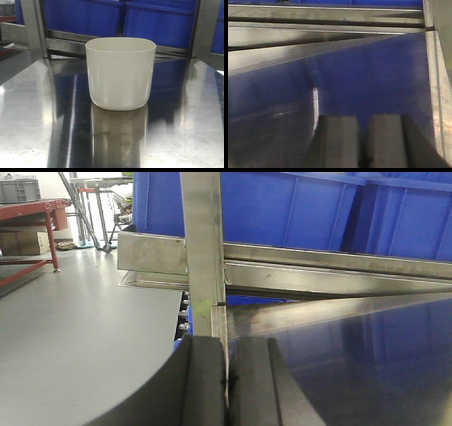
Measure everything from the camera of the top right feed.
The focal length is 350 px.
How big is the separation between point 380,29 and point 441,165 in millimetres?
525

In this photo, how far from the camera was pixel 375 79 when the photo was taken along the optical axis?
1.470 feet

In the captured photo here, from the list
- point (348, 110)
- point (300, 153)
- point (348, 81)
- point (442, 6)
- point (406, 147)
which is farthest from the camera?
point (442, 6)

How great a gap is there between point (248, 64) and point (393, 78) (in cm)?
23.8

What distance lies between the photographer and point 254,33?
630 mm

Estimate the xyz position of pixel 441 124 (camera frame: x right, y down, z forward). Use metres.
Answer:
(0.099, 0.040, 0.349)

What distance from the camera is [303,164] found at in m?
0.094

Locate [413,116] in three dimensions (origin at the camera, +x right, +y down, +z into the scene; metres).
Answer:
(0.075, 0.033, 0.368)

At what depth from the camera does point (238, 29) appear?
0.631 m

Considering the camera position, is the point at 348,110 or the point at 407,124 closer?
the point at 407,124

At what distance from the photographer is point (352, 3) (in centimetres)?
63.5

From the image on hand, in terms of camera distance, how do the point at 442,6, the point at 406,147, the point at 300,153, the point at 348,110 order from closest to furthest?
the point at 406,147, the point at 300,153, the point at 348,110, the point at 442,6

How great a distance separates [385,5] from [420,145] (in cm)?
54.6

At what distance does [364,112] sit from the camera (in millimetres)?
387

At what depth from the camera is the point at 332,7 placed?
2.007 ft

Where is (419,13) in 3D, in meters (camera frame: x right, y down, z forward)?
(0.132, -0.117, 0.578)

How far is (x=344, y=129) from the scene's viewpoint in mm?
105

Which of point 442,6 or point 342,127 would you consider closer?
point 342,127

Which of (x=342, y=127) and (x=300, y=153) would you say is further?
(x=300, y=153)

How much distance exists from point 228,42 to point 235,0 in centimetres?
10.6

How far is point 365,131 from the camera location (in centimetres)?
10.7

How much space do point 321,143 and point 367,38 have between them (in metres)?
0.488

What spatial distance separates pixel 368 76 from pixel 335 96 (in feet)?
0.188
